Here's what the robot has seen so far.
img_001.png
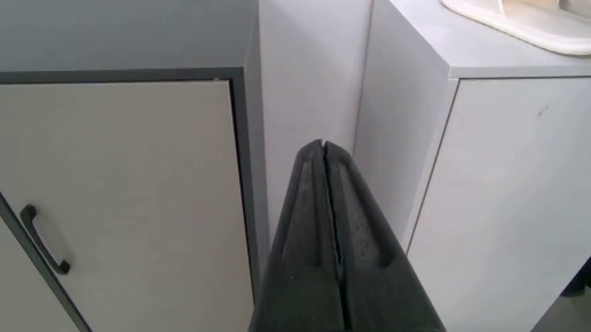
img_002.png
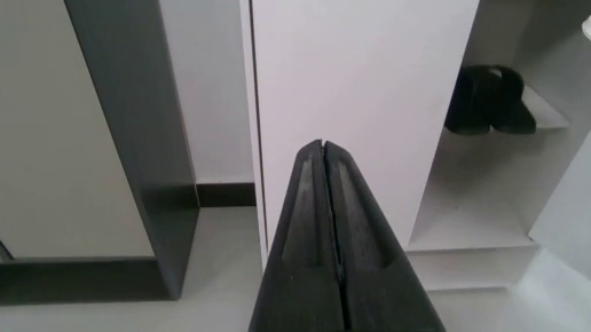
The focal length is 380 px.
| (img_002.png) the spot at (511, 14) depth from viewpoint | 64.6 centimeters. |
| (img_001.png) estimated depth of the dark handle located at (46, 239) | 39.1 centimeters. |
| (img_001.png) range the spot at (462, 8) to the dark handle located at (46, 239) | 50.2 centimeters. |
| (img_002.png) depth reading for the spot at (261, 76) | 42.7 centimeters. |
